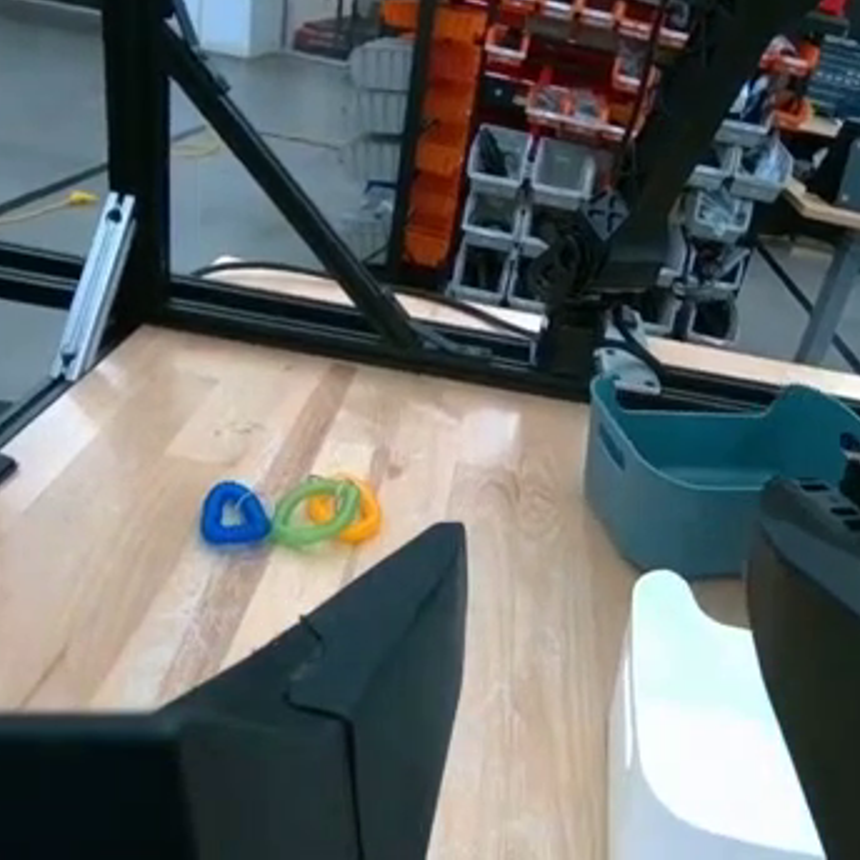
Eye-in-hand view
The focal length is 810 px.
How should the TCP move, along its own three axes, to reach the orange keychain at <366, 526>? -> Left by 10.7 centimetres, down by 18.0 centimetres, forward by 34.0 centimetres.
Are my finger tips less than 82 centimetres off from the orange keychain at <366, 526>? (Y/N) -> Y.
